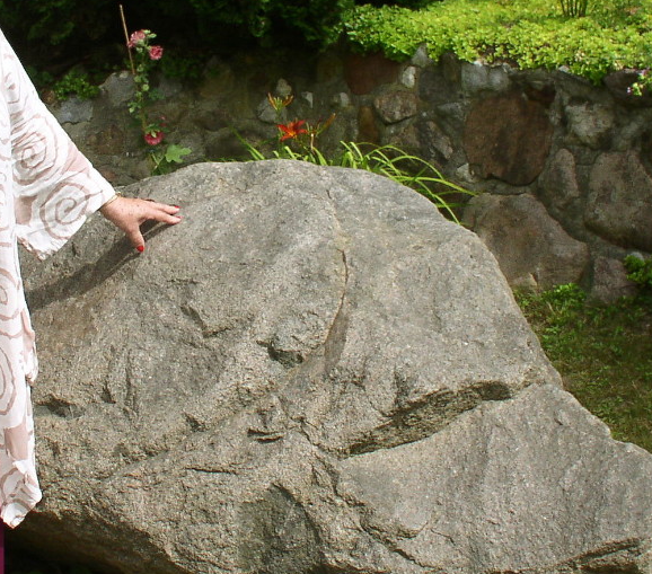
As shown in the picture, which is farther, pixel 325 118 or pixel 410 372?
pixel 325 118

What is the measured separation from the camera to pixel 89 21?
18.7 feet

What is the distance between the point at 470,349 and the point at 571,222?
202 cm

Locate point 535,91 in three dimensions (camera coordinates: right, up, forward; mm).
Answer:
(833, 781, 4688)

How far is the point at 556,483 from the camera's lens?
8.77ft

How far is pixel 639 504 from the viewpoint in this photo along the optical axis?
260 cm

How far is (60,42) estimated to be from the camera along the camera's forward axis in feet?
18.5

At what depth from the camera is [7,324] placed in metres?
2.60

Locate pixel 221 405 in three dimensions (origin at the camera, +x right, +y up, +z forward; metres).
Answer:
(-0.25, -0.28, 2.76)

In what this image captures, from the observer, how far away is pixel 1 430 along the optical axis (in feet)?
8.66

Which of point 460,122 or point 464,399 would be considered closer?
point 464,399

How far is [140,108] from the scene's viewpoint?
5.41 meters

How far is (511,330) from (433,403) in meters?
0.31

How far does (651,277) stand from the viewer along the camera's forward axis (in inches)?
177

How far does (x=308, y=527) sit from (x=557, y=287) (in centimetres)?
237

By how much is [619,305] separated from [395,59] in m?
1.41

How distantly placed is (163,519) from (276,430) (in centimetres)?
34

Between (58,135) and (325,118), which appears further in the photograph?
(325,118)

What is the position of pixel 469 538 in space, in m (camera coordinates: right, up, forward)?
(0.32, -0.56, 2.62)

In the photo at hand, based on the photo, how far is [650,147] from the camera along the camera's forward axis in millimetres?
4478

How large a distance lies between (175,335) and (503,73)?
7.80 feet
